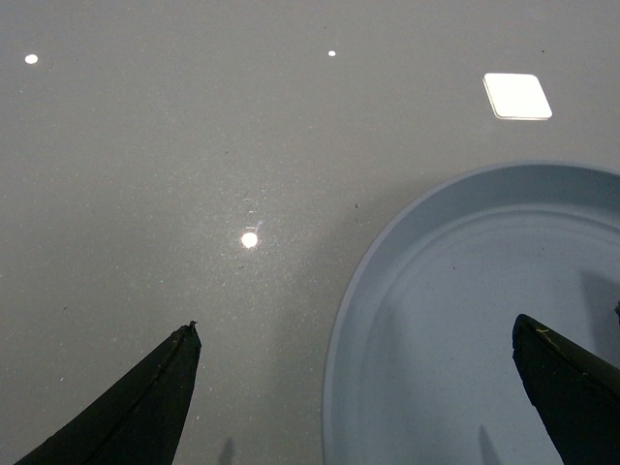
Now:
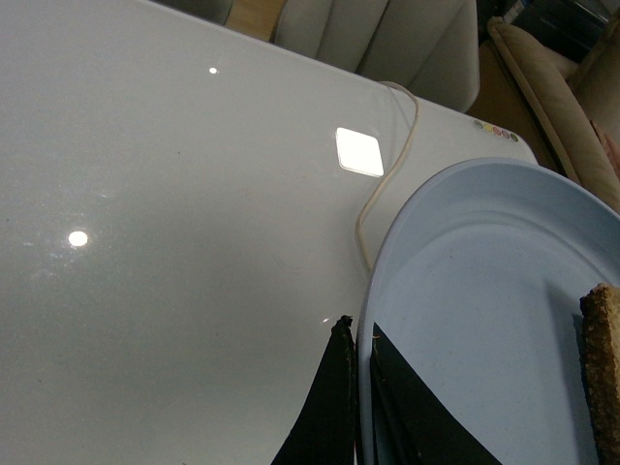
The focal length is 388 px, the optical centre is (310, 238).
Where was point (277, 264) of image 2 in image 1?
out of view
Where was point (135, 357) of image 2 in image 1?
out of view
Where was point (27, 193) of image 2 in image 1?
[363, 146]
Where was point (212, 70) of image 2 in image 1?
out of view
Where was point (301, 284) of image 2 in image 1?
out of view
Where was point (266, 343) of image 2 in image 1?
out of view
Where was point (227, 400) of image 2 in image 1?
out of view
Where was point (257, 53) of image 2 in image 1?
out of view
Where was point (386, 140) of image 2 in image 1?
out of view
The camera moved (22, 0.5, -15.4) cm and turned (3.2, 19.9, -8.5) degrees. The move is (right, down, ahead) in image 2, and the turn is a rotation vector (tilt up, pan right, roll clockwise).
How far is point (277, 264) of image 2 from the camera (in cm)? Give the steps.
Same point in image 1: out of view, so can't triangulate
Estimated depth ≈ 42.3 cm
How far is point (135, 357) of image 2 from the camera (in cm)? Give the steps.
Same point in image 1: out of view, so can't triangulate
Estimated depth ≈ 31.7 cm
